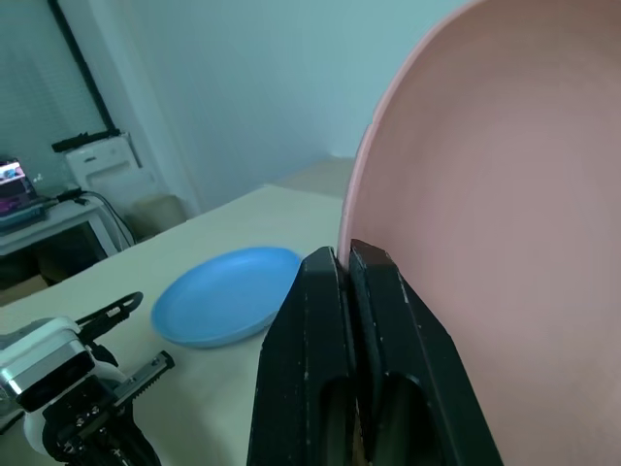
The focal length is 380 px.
[request] What's the distance from my viewpoint to the spot at x=597, y=182? Use centimetres. Roughly is fine.
[reply] 14
[request] The spot at x=440, y=332 is how far from the camera? Use centimetres. Roughly is fine.
[reply] 7
[request] Can you tell how far the spot at x=46, y=361 is from the camera? Use centimetres. Roughly is fine.
[reply] 21
[request] Which is nearer in depth, the spot at x=367, y=332 or the spot at x=447, y=22?
[reply] spot at x=367, y=332
[request] Estimate depth: the spot at x=71, y=428. Use centimetres. Roughly is fine.
[reply] 22
[request] The spot at x=605, y=383 — depth? Use centimetres. Roughly is fine.
[reply] 14
[request] Give me the direct distance from the spot at x=46, y=361 to the spot at x=447, y=22. Use centimetres. Roughly is fine.
[reply] 25
